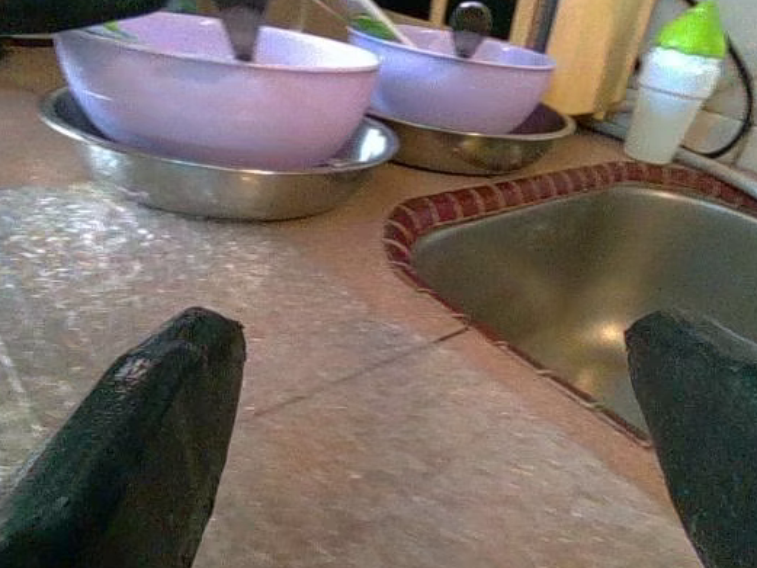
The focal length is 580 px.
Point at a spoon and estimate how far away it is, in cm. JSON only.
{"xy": [470, 22], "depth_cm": 38.8}
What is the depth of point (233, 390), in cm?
9.2
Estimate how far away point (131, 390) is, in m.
0.068
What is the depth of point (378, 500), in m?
0.134
